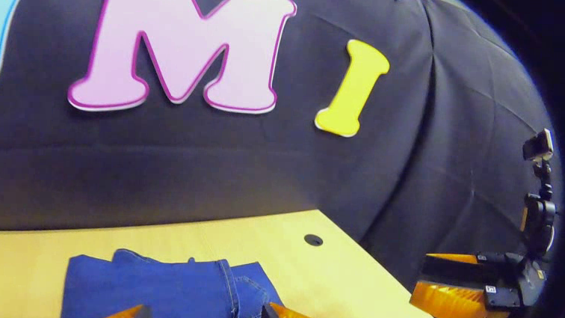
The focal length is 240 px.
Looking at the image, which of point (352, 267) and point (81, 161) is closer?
point (81, 161)

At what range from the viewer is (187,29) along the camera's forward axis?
26.5 centimetres

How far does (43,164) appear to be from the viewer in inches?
8.98

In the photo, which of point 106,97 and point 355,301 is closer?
point 106,97

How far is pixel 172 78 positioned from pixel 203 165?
0.630ft

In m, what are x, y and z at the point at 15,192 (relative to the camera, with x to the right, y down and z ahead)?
(-0.441, 0.037, 0.209)

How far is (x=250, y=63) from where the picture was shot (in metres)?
0.344

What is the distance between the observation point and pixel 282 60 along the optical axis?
37.3 cm

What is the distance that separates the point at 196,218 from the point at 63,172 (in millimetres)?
304

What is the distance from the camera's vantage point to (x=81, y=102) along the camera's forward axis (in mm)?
234

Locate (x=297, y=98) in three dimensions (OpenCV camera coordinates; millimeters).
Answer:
(34, -128, 438)

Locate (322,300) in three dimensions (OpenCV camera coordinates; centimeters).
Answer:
(9.8, 29.0, 38.0)

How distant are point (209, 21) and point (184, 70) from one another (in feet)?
0.302

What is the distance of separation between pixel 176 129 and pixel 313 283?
16.26 inches

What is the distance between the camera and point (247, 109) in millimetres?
386

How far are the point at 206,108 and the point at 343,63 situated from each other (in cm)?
28.8

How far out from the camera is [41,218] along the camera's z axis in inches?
10.51

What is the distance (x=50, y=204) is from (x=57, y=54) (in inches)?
12.00

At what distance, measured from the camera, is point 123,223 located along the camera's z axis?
0.390 metres

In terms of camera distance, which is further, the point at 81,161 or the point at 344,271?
the point at 344,271

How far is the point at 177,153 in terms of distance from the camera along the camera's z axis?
374 millimetres
